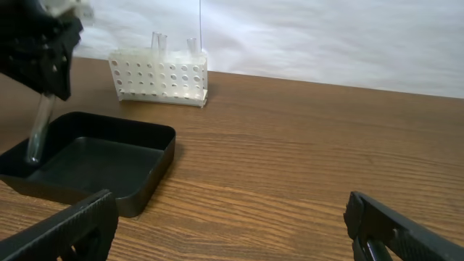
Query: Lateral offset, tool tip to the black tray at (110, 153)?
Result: Left: 19.4 centimeters
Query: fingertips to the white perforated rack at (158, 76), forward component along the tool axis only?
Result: Approximately 35.0 centimeters
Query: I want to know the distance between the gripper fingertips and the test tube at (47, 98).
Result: Approximately 30.8 centimeters
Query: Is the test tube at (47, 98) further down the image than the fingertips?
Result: No
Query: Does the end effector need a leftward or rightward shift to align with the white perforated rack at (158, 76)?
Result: Left
